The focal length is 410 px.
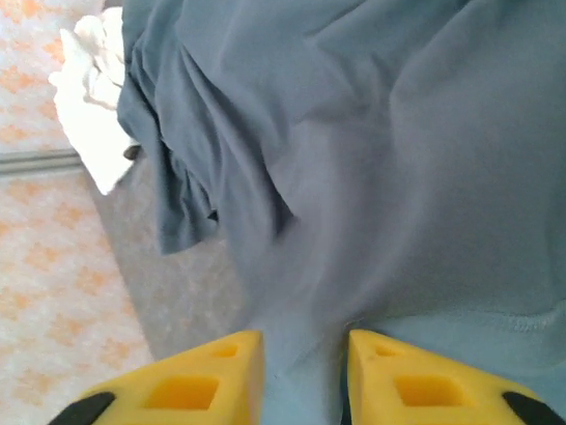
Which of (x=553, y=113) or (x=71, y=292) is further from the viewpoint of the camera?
(x=71, y=292)

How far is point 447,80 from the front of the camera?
17.8 centimetres

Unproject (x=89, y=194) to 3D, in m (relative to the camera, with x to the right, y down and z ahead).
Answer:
(-0.401, -0.038, 0.860)

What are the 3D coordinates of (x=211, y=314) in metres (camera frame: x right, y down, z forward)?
(-0.085, 0.123, 0.500)

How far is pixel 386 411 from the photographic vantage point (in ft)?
0.200

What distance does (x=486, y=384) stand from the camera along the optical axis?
66 millimetres

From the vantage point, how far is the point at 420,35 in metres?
0.232

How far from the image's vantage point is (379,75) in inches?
10.06

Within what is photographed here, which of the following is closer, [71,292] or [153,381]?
[153,381]

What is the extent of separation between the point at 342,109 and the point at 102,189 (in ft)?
1.596

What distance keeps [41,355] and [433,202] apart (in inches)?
29.38

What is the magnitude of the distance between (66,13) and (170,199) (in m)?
0.339

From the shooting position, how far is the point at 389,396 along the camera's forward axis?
0.210 ft

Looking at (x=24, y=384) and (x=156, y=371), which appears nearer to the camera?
(x=156, y=371)

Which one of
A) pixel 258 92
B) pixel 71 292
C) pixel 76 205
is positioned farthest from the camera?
pixel 76 205

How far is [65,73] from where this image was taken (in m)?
0.539

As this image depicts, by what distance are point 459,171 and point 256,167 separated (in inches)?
9.08

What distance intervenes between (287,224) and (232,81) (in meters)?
0.145

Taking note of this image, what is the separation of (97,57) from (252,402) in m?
0.530

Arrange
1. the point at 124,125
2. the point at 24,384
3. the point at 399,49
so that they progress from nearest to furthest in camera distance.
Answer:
the point at 399,49
the point at 124,125
the point at 24,384

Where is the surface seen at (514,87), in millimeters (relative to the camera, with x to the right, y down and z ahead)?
(95, -51, 158)

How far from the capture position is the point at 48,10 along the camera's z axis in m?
0.557

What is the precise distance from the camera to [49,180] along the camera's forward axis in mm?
833
